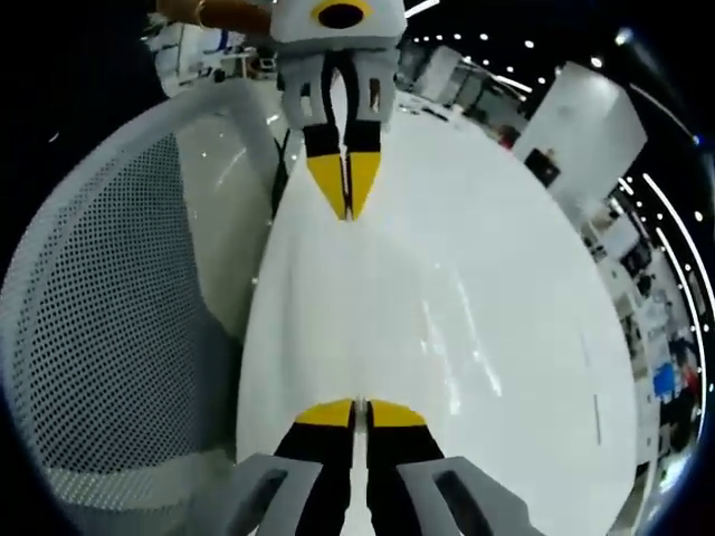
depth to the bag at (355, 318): 22.3 cm
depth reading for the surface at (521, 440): 18.4 cm
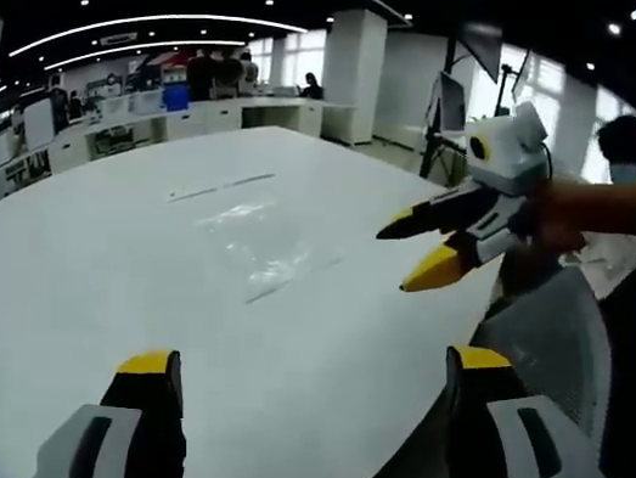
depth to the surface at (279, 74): 521.1 cm
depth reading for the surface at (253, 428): 17.9 cm
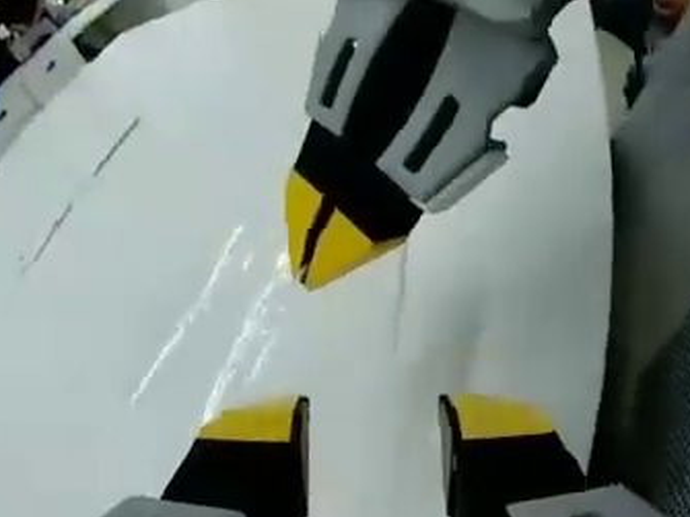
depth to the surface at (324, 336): 25.8 cm
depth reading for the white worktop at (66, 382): 31.0 cm
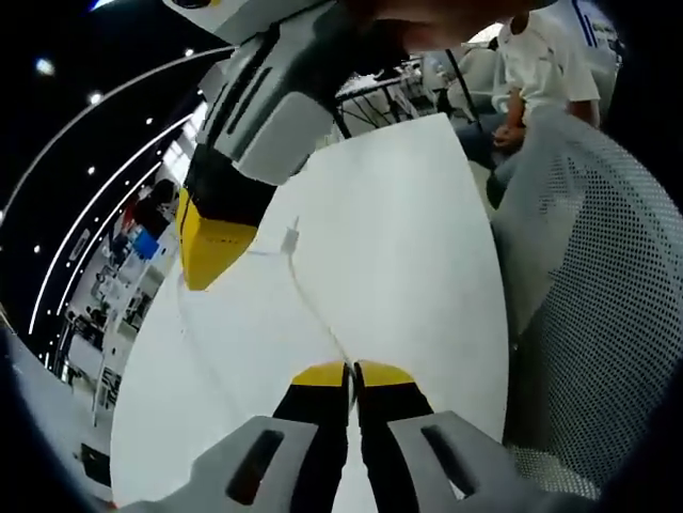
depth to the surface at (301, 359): 25.2 cm
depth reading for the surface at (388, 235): 31.9 cm
